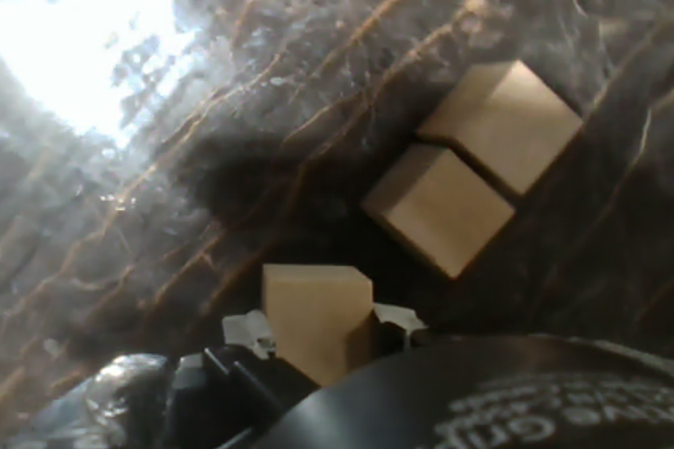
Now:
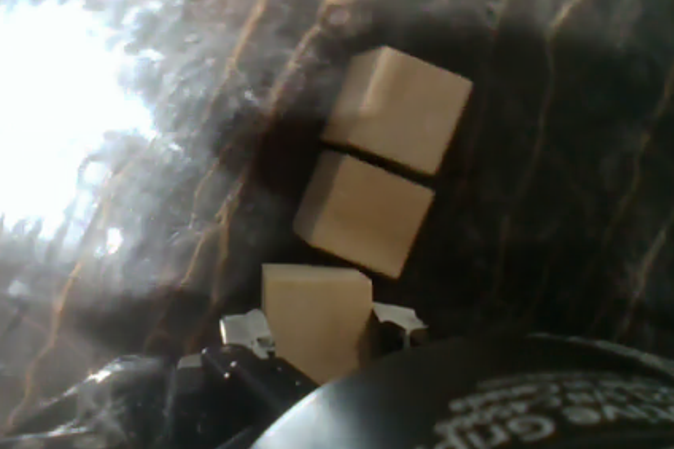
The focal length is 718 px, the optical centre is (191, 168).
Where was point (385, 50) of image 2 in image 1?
[516, 62]
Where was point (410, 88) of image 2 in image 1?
[530, 104]
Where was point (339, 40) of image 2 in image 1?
[464, 47]
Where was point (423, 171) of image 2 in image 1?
[514, 188]
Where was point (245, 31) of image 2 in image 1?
[381, 7]
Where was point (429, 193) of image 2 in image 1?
[511, 210]
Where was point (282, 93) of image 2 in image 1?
[394, 78]
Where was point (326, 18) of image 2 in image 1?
[459, 22]
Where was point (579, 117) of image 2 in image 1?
[652, 196]
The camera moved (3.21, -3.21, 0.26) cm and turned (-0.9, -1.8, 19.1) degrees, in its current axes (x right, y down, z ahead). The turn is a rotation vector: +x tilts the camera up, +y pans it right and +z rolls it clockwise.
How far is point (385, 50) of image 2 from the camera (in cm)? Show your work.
Same point in image 1: (516, 62)
Lens distortion: small
Without the rotation = (516, 62) rotated by (0.9, 1.8, -19.1) degrees = (489, -57)
Disparity in y = -57 - 50 = -107 px
Pixels from centre = -57 - 168 = -225 px
Depth = (focal length × move down - pixels from centre × move ahead) / disparity = (718 × (-3.21) - (-225) × 0.26) / (-107) = (-2304.78 - (-58.5)) / (-107) = -2246.28 / (-107) = 21.0 cm
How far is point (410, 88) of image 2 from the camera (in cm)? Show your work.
Same point in image 1: (530, 104)
Lens distortion: small
Without the rotation = (530, 104) rotated by (0.9, 1.8, -19.1) degrees = (516, -21)
Disparity in y = -21 - 88 = -109 px
Pixels from centre = -21 - 168 = -189 px
Depth = (focal length × move down - pixels from centre × move ahead) / disparity = (718 × (-3.21) - (-189) × 0.26) / (-109) = (-2304.78 - (-49.14)) / (-109) = -2255.64 / (-109) = 20.7 cm
